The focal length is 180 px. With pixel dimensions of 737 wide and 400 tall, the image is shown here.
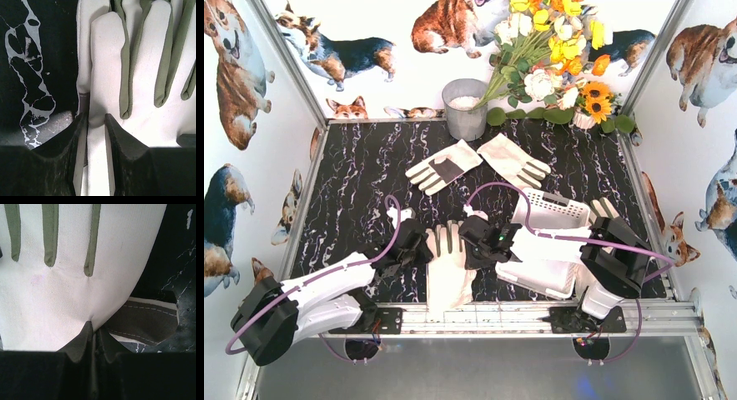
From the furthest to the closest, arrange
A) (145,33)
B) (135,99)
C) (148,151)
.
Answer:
(135,99), (145,33), (148,151)

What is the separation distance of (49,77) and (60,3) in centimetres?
5.5

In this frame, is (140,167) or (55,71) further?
(55,71)

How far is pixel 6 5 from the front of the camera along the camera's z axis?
118mm

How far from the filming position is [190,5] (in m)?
0.140

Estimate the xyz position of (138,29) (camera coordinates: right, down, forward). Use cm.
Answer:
(3.0, -5.1, 13.7)

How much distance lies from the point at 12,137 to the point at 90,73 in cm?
8.1

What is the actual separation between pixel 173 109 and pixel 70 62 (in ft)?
0.352

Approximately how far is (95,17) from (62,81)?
0.056m

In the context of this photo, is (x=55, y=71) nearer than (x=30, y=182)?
No

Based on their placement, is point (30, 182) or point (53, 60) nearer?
point (30, 182)

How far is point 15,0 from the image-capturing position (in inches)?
4.69

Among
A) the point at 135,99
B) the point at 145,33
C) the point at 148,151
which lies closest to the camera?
the point at 148,151

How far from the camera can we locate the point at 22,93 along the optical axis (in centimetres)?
14.0

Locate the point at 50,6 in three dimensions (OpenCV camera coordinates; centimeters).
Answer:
(-3.4, -6.5, 12.8)

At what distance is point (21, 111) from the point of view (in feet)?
0.473

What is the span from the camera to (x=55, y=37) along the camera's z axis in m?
0.136

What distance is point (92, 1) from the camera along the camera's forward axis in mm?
122

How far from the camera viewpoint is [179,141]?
20.0 centimetres

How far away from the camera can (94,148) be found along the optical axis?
0.157 m

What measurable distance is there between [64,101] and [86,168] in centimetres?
6.4

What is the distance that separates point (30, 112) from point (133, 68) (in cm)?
8.9

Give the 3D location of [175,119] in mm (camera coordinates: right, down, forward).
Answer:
(78, 21, 185)
